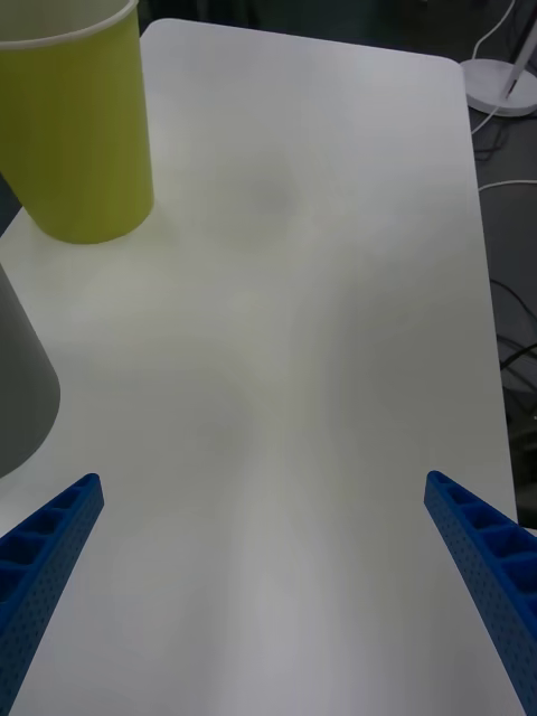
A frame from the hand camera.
Prompt: The spot at pixel (133, 143) — depth?
Response: Roughly 46.2 cm.

Prompt: Give an estimate of the distance between the spot at pixel (141, 526) and the spot at pixel (167, 218).
Response: Roughly 38.0 cm.

Prompt: For this photo, is the spot at pixel (326, 270) or the spot at pixel (100, 698) closer to the camera?
Response: The spot at pixel (100, 698).

Prompt: I need to know which of the spot at pixel (106, 595) and the spot at pixel (167, 218) is farther from the camera.
Response: The spot at pixel (167, 218).

Prompt: What's the 3D distance the spot at pixel (326, 270) to the spot at pixel (133, 143)?
Response: Roughly 25.3 cm.

